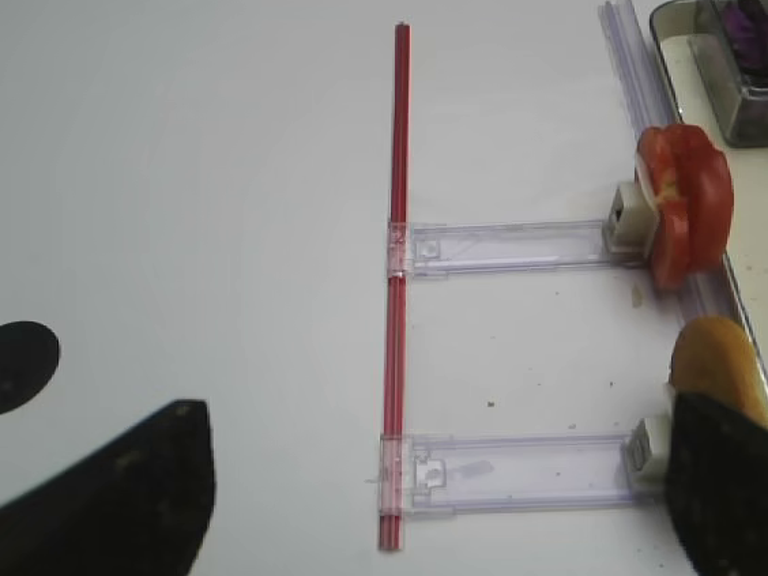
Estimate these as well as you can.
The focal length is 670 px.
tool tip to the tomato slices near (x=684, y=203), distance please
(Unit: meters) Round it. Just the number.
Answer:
0.26
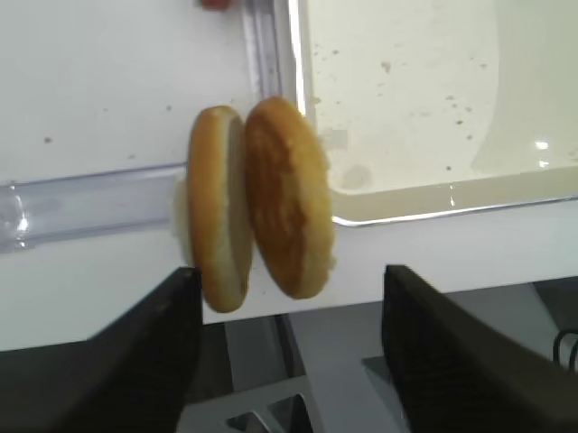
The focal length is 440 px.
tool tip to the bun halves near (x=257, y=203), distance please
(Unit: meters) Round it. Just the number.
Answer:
0.09
